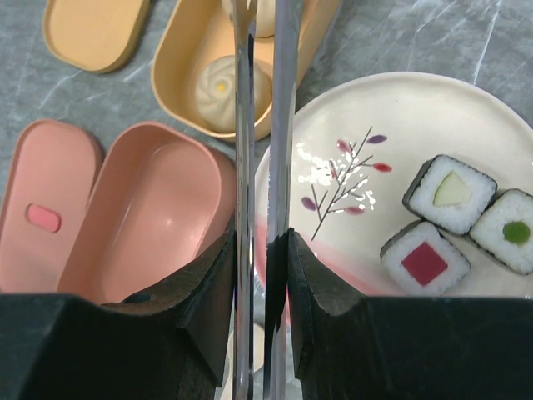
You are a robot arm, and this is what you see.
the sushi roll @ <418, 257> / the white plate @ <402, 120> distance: 9.6 cm
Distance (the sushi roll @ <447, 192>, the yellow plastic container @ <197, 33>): 22.1 cm
